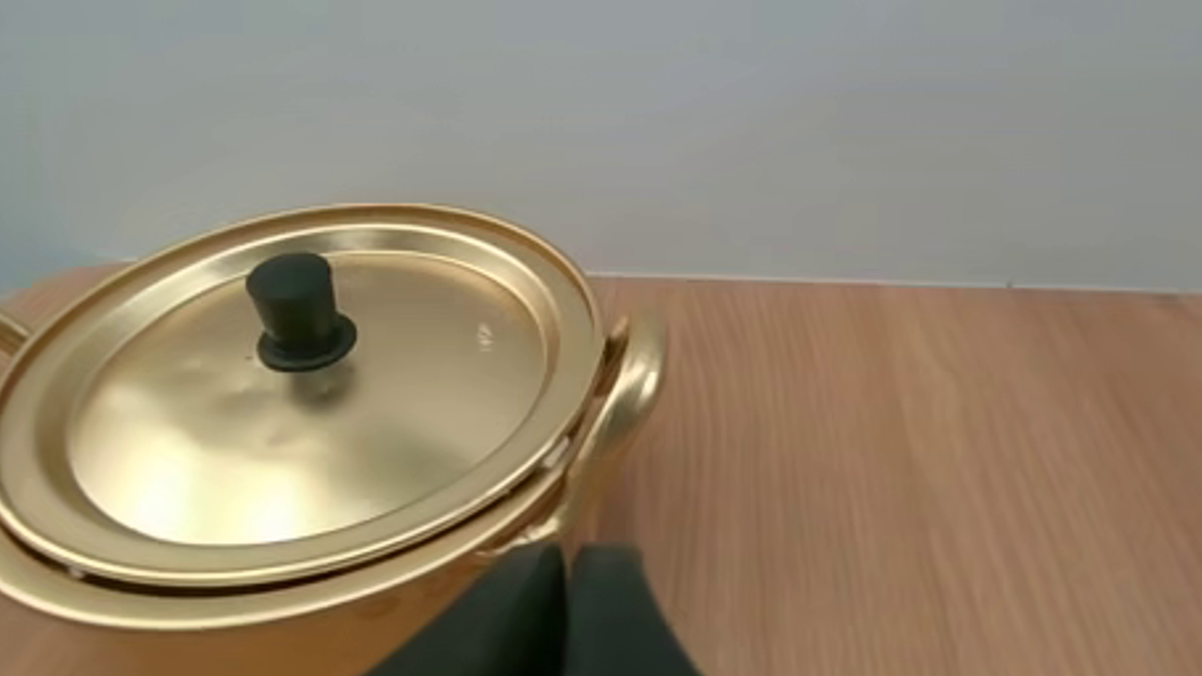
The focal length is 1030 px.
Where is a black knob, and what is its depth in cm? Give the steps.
Pixel: (291, 291)
Endpoints: (291, 253), (311, 367)
Span in the image = √((311 − 291)² + (367 − 253)²) = 116 px
Physical span ≈ 3.1 cm
Depth = focal length × physical span ÷ span in the image = 1030 × 3.1 ÷ 116 = 27.5 cm
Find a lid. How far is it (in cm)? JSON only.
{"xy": [291, 394], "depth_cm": 26.9}
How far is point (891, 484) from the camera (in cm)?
36.1
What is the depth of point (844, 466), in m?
0.37
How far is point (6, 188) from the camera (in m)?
0.49
